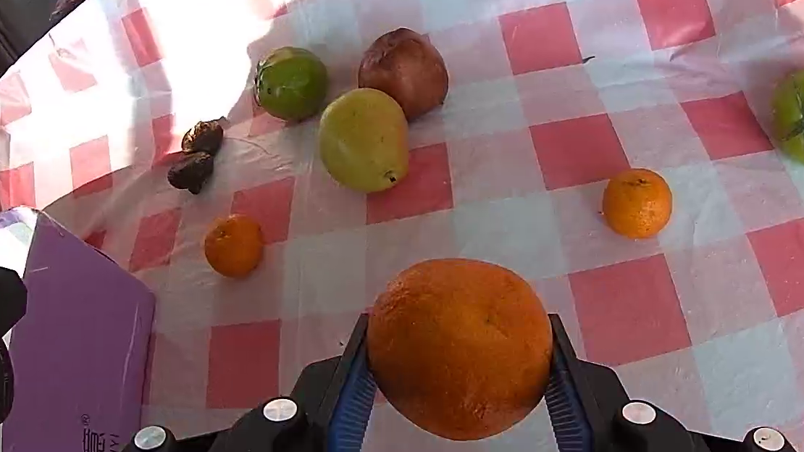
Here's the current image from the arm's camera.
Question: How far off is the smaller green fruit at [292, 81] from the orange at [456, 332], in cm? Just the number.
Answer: 26.6

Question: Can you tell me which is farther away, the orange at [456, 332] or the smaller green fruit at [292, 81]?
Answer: smaller green fruit

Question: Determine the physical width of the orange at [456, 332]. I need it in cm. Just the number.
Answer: 4.1

